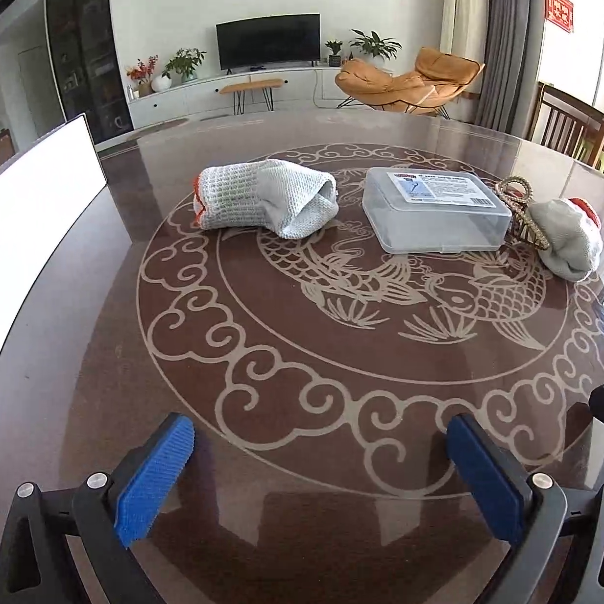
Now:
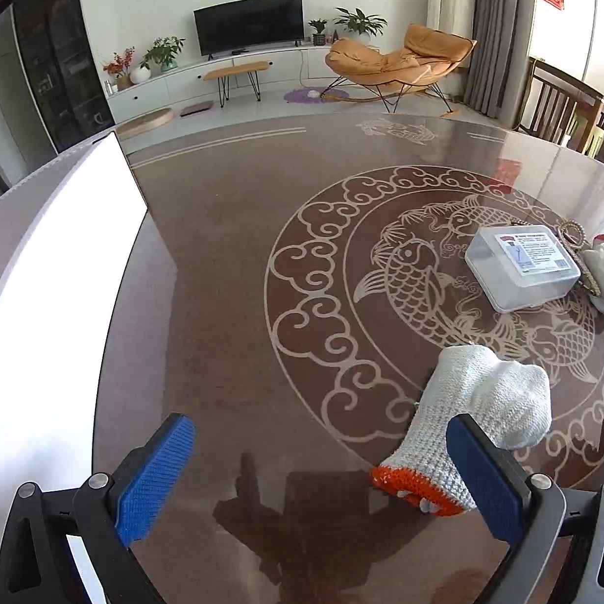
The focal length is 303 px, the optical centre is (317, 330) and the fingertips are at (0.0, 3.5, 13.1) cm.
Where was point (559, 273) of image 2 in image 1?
[473, 208]
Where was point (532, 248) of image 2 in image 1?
[440, 185]
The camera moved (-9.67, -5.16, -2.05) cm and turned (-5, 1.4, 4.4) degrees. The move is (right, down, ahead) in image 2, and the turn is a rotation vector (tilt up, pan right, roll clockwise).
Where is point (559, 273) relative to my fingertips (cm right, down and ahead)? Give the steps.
Same point in image 1: (473, 208)
Lens distortion: noticeable, but triangulation still works here
Without the rotation = (473, 208) rotated by (5, -1.4, -4.4) degrees = (459, 166)
Parallax in y = 166 - 273 = -107 px
Pixels from centre = 166 - 330 = -164 px
Depth = (focal length × move down - pixels from centre × move ahead) / parallax = (303 × (-5.16) - (-164) × (-2.05)) / (-107) = (-1563.48 - 336.2) / (-107) = -1899.68 / (-107) = 17.8 cm
Right of the camera ≈ 18.9 cm
Down from the camera ≈ -4.4 cm
From the fingertips = (right, down, depth) - fingertips = (18.9, -4.4, 17.8) - (0.0, 3.5, 13.1) = (18.9, -7.9, 4.7) cm
Between the fingers? no
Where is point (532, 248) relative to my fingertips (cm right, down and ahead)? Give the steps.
Same point in image 1: (440, 185)
Lens distortion: too large to triangulate
Depth ≈ 18.2 cm
Right of the camera ≈ 16.4 cm
Down from the camera ≈ -6.3 cm
From the fingertips = (right, down, depth) - fingertips = (16.4, -6.3, 18.2) - (0.0, 3.5, 13.1) = (16.4, -9.8, 5.1) cm
Between the fingers? no
